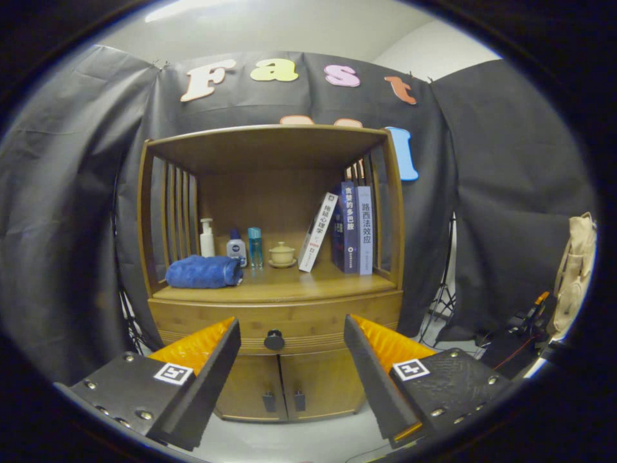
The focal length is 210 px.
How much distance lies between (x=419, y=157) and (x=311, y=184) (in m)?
0.596

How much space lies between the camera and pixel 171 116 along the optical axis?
2.149ft

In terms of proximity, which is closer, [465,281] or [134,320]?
[134,320]

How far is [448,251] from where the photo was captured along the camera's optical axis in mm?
984

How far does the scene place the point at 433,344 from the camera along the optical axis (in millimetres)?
1072

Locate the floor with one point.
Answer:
(295, 440)

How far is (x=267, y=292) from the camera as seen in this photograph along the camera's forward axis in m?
0.418

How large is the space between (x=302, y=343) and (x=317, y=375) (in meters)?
0.141

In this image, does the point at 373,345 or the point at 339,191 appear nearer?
the point at 373,345

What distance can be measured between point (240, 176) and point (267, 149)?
24.6cm

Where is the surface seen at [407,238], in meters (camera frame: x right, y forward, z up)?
(0.448, 0.875, -0.030)

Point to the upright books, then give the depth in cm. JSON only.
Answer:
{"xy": [354, 227], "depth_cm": 53.8}

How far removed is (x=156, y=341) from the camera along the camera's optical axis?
630mm

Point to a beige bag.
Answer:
(574, 269)

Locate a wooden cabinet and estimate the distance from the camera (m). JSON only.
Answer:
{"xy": [270, 277], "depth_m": 0.533}

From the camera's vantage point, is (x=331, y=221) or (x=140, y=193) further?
(x=331, y=221)

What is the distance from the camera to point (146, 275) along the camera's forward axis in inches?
13.04

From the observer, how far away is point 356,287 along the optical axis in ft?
1.419

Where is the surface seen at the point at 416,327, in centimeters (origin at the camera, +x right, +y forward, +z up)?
(69.4, 107.0, -67.9)

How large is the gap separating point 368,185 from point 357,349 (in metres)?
0.499

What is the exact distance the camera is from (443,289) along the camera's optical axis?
3.548 feet
